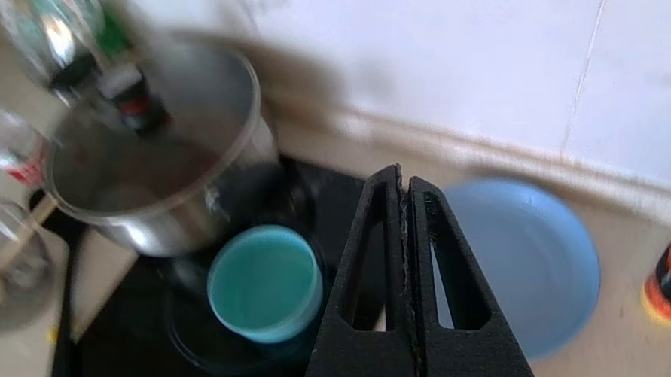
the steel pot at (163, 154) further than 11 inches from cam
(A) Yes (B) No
(A)
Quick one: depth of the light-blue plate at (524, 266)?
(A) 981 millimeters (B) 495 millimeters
(B)
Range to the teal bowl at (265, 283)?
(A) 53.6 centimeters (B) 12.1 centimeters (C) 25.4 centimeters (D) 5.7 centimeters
(A)
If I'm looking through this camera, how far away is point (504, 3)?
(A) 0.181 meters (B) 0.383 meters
(B)
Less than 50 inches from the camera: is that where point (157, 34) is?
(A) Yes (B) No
(A)
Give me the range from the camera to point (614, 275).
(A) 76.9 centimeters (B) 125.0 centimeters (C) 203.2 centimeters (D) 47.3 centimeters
(D)
